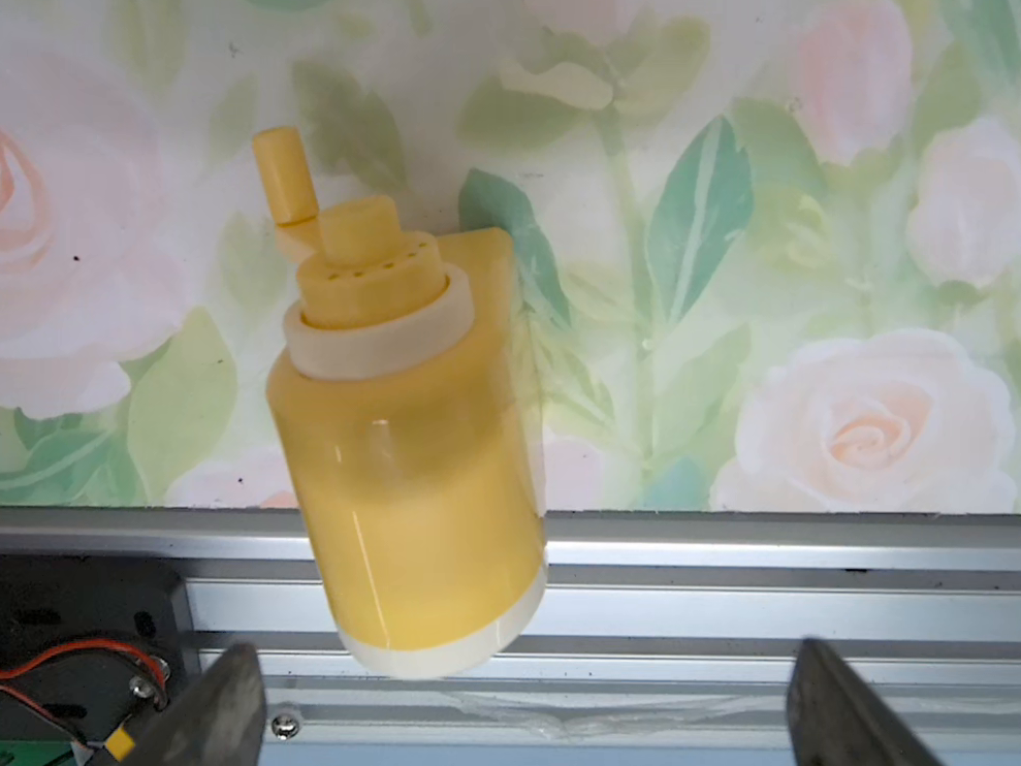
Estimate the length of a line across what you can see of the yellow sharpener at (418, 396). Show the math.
Real span ≈ 4.3 cm
Endpoints: (272, 412), (513, 386)
Apparent span = √((513 - 272)² + (412 - 386)²) = 242 px
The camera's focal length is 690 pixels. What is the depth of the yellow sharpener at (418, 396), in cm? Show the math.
Depth = focal length · real span / apparent span = 690 · 4.3 / 242 = 12.3 cm
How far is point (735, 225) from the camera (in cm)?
19.4
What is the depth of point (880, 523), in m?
0.231
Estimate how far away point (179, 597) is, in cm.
24.8
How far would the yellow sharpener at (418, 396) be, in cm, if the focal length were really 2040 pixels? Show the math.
Depth = focal length · real span / apparent span = 2040 · 4.3 / 242 = 36.2 cm
